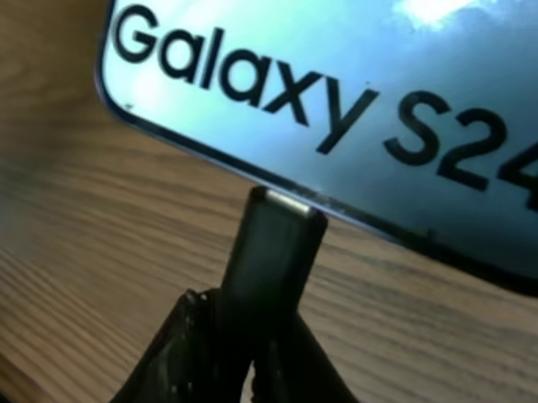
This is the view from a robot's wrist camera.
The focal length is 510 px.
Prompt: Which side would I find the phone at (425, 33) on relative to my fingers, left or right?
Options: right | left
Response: right

